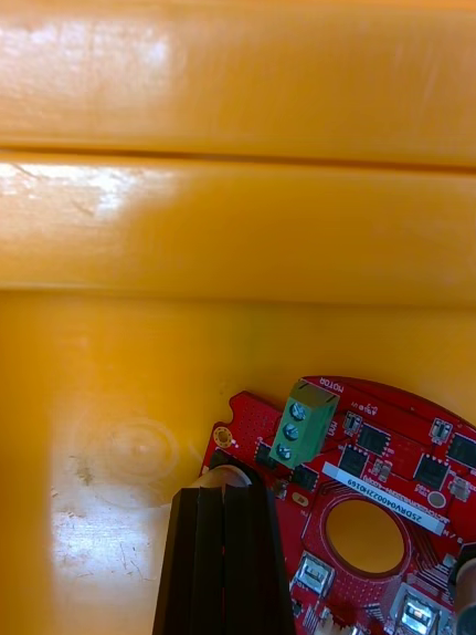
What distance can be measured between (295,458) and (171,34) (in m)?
0.087

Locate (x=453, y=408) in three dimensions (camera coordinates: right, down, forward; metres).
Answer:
(0.060, 0.025, 0.123)

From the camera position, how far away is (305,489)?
0.111 meters

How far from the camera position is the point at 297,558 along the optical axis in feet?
0.372

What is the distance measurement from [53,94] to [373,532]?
0.368ft

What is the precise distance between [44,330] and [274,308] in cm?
6.2

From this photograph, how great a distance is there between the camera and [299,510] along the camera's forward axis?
0.367 ft

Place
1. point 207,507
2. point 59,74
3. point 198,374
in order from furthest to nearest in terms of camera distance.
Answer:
point 198,374, point 207,507, point 59,74

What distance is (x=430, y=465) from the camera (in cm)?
10.3

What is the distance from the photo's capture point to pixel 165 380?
119mm

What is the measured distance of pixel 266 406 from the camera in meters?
0.115

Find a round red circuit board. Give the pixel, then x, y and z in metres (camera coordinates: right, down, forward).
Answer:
(412, 437), at (0.041, 0.028, 0.104)

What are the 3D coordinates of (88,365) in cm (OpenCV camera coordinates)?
(-4.1, 1.3, 11.8)

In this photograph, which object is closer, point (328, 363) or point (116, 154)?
point (116, 154)

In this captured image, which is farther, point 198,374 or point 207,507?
point 198,374

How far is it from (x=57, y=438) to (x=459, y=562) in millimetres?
105

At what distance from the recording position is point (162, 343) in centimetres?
11.6

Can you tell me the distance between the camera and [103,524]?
0.130 metres
